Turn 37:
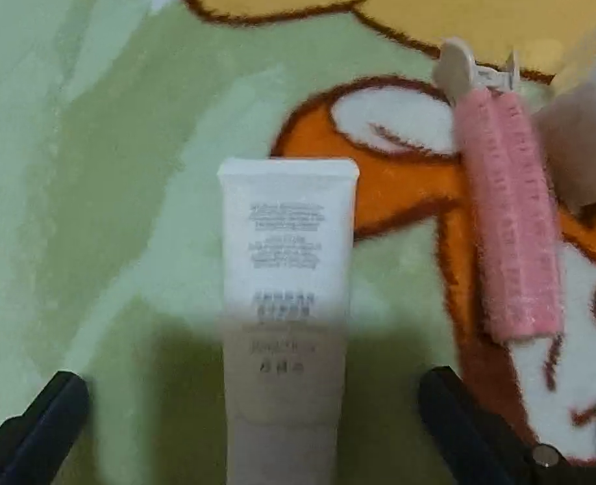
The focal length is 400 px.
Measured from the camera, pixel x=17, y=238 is 118 millimeters away.
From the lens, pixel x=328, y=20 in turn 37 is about 146 millimeters away.
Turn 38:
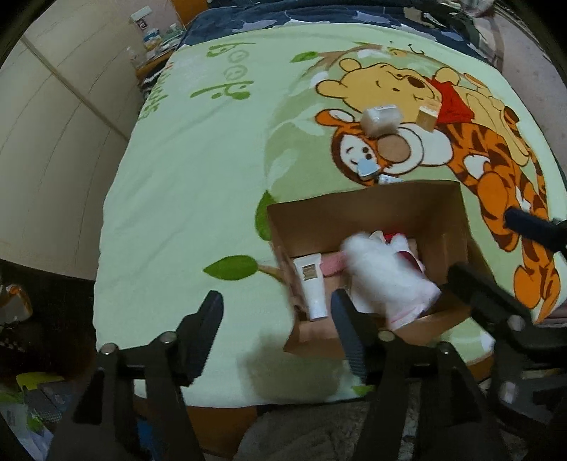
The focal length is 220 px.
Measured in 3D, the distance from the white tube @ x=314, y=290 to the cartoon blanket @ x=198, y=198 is 273 millimeters.
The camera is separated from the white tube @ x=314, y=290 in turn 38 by 304 millimeters.
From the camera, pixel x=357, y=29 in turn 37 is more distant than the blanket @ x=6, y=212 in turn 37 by 23 millimeters.
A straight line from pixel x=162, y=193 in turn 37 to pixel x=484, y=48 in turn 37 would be 142 millimeters long.
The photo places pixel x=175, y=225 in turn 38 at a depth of 394 millimeters.
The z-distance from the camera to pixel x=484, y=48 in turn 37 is 143 millimeters.
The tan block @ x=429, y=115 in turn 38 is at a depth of 319 millimeters.
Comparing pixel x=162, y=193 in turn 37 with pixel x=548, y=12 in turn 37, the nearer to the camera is pixel x=162, y=193 in turn 37.
